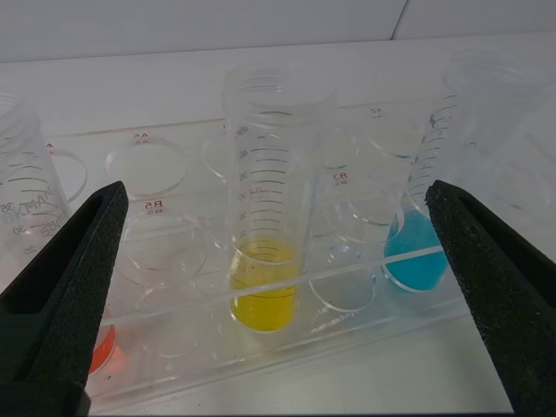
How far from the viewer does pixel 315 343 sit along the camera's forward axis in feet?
0.61

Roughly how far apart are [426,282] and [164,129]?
18.5 centimetres

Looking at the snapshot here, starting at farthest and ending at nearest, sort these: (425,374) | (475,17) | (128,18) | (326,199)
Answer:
(475,17) → (128,18) → (326,199) → (425,374)

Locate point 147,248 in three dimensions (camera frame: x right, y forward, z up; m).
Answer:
(-0.069, 0.200, -0.021)

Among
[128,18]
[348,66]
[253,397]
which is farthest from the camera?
[348,66]

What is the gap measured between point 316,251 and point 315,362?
0.197 feet

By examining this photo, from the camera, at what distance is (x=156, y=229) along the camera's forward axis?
0.21 meters

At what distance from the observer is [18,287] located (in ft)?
0.25

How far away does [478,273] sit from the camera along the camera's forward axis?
9.6cm

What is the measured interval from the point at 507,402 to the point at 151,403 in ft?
0.54

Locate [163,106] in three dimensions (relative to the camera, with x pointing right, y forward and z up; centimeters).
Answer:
(-8.2, 27.1, 7.3)

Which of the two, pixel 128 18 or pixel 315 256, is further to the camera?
pixel 128 18

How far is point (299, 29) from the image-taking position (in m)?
0.33

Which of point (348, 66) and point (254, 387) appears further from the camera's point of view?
point (348, 66)

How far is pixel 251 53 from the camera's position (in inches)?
12.82

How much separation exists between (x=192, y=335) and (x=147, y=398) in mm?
32

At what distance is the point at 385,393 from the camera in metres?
0.18

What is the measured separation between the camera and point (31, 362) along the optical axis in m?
0.06

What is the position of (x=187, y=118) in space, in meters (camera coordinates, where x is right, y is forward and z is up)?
(-0.064, 0.267, 0.063)

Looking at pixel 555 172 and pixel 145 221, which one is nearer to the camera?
pixel 145 221

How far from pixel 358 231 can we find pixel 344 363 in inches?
3.06

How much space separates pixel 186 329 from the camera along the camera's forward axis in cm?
17.9

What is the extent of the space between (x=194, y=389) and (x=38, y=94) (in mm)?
224
